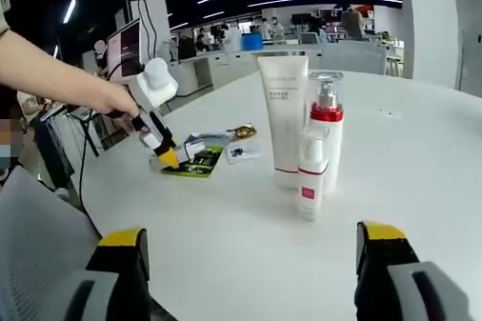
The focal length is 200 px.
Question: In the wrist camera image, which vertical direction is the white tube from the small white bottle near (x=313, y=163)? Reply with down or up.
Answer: Up.

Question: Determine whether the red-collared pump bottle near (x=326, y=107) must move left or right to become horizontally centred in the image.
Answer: Left.

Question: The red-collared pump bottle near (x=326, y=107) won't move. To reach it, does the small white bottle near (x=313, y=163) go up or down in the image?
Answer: Up.

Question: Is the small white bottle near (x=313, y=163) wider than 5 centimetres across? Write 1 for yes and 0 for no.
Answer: 0

